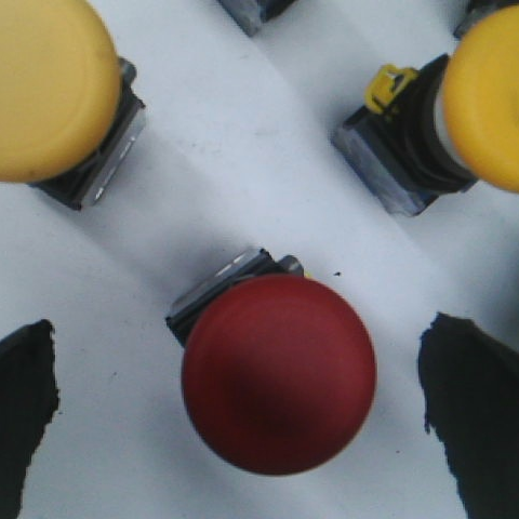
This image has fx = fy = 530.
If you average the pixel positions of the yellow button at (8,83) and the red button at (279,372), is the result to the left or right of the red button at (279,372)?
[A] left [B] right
A
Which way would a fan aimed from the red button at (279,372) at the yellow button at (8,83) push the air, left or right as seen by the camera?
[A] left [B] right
A
